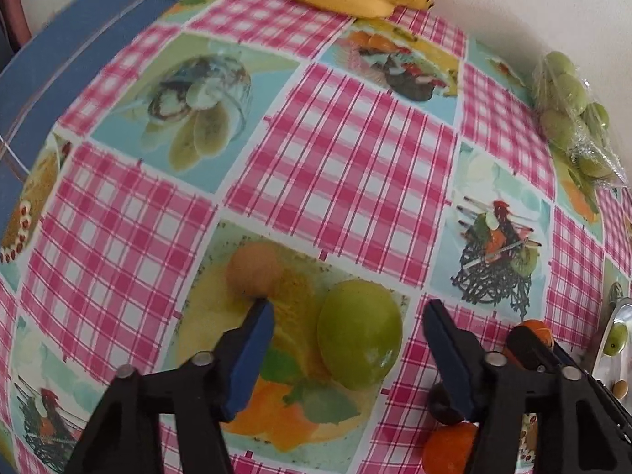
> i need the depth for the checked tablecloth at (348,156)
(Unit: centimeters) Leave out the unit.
16.8
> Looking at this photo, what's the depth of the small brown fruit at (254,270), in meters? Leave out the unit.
0.119
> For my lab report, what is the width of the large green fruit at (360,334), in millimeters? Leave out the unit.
38
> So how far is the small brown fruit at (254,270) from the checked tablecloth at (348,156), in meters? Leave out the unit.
0.090
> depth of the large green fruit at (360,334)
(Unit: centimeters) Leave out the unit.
11.0
